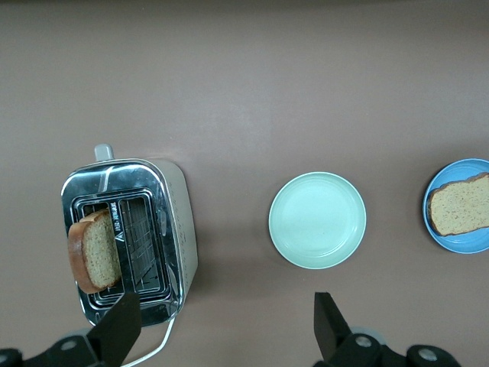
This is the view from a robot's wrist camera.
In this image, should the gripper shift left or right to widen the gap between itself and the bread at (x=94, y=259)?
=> Right.
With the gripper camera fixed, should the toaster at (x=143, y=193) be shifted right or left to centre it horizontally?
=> Right.
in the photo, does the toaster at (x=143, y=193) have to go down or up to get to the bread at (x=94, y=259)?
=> Down.
